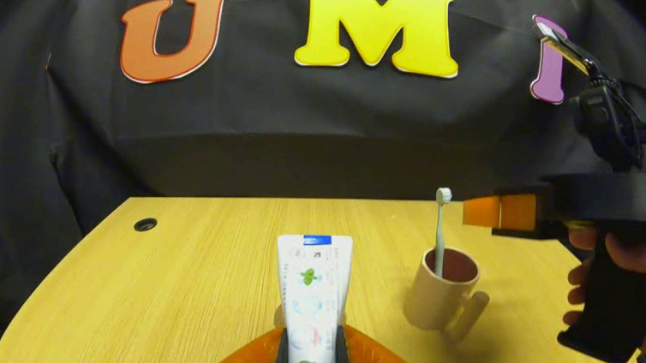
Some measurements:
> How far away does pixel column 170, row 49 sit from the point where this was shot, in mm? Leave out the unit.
474
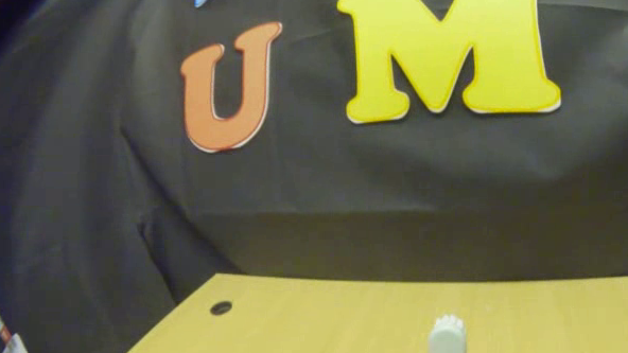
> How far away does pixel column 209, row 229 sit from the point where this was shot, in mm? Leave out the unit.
814
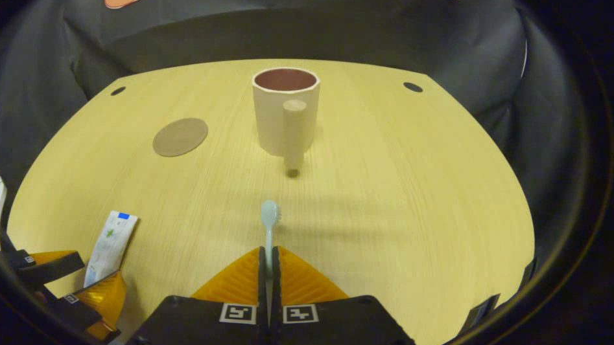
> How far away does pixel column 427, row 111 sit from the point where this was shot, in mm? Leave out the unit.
377
